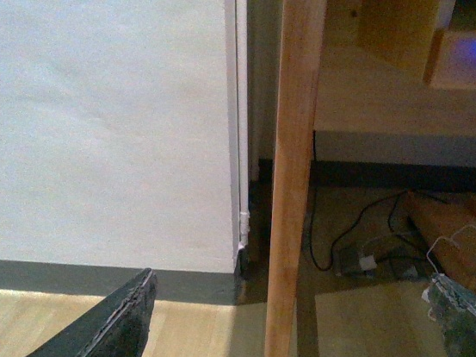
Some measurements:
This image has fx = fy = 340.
### How deep is the desk leg relative to the fingertips, in the gripper's pointing direction? I need it in meters. A rough figure will do.
0.23

### The desk leg is the target. How far do I shift sideways and vertically to align? I need it in meters. A rough figure will do. Positive means right and down.
(+0.02, -0.07)

